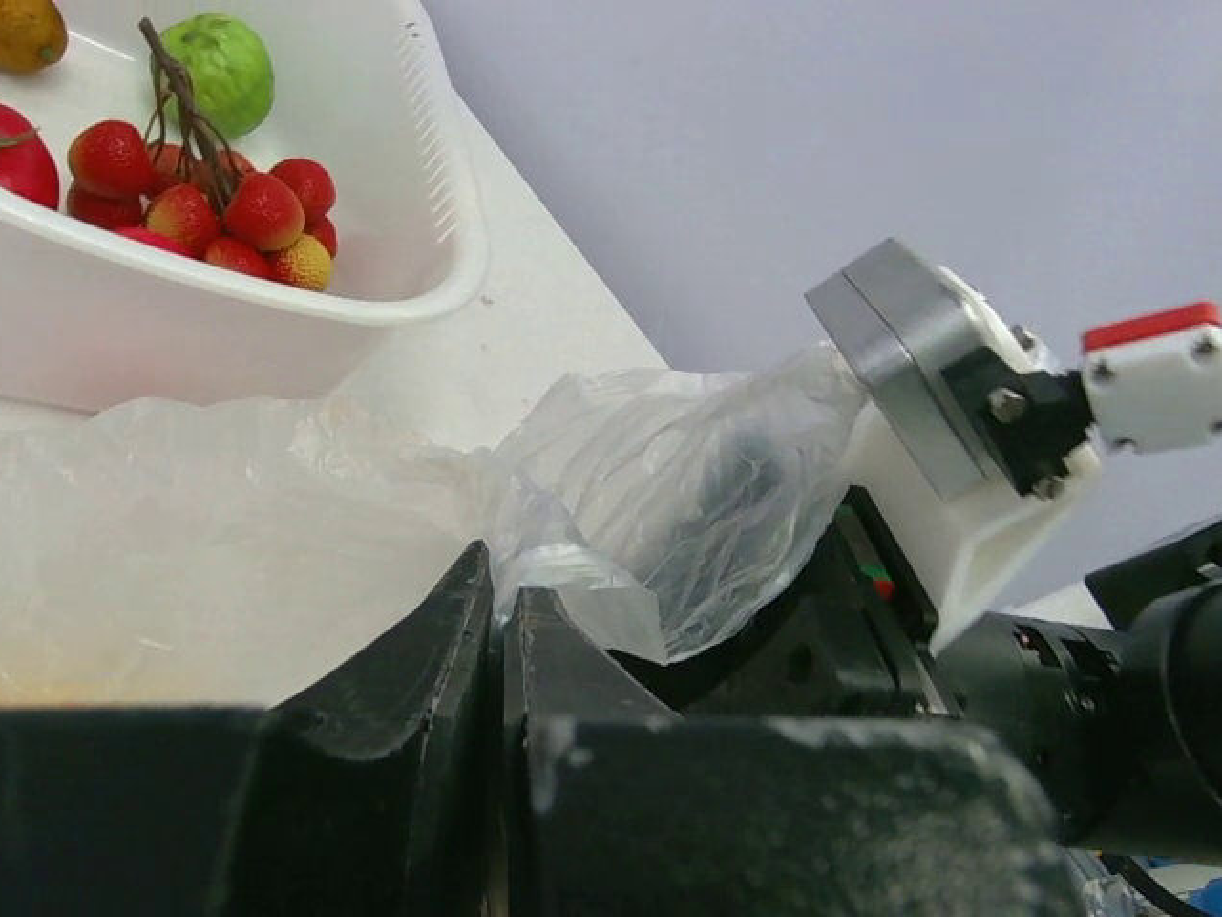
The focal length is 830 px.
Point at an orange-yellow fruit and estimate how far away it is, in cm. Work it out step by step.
Pixel: (291, 258)
Opposite edges: (268, 263), (331, 263)
Size in the image = 331 − 268 = 63 px
Physical size ≈ 3.4 cm
Distance = focal length × physical size / size in the image = 830 × 3.4 / 63 = 44.8 cm
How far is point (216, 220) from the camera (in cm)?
43.7
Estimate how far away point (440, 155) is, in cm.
45.8
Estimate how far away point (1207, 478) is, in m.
0.638
